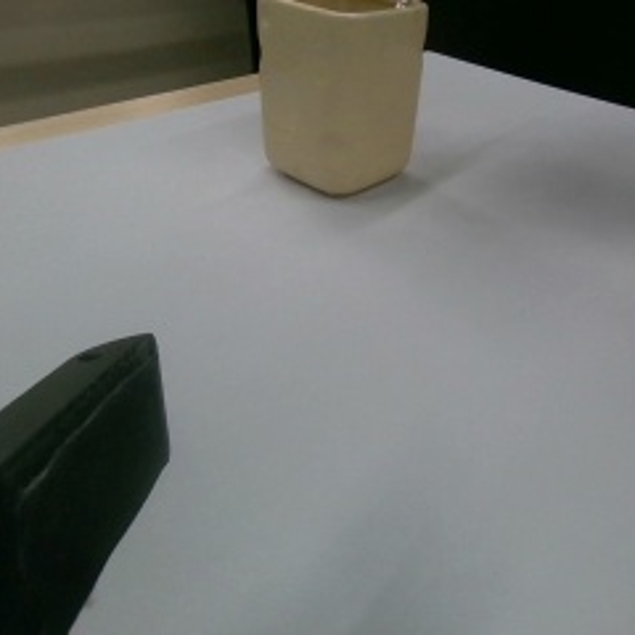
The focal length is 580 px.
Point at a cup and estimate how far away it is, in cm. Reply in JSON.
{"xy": [342, 93], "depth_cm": 33.0}
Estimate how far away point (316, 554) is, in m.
0.18
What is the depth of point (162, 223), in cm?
33.3
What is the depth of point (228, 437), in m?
0.21
